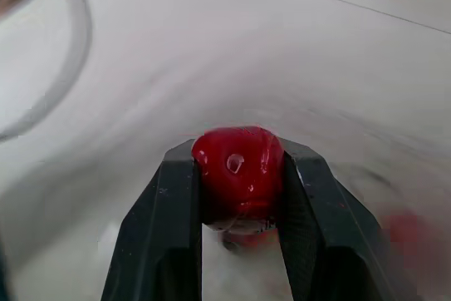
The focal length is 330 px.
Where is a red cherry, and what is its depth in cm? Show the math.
Position in the image: (240, 160)
Opposite edges: (237, 127), (237, 232)
Span in the image = 232 - 127 = 105 px
Real span ~ 2.6 cm
Depth = focal length * real span / span in the image = 330 * 2.6 / 105 = 8.2 cm
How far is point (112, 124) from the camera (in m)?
0.320
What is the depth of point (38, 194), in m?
0.300
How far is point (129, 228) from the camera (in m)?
0.063
